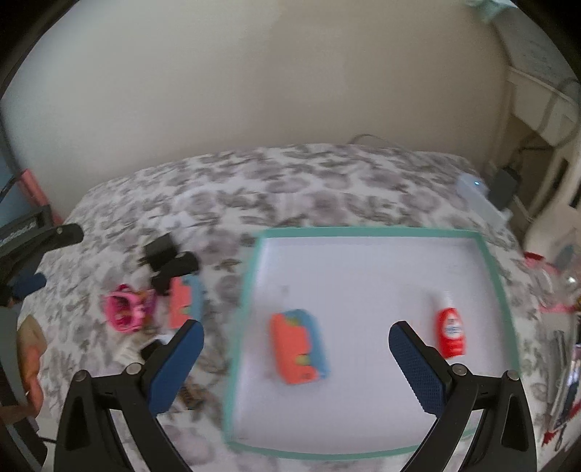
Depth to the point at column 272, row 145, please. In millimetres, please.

465 mm.

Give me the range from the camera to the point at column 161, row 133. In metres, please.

0.453 m.

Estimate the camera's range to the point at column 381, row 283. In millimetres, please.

227 mm.

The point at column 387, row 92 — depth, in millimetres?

335 mm.

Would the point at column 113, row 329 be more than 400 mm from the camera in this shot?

No.

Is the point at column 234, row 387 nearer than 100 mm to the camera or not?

No.

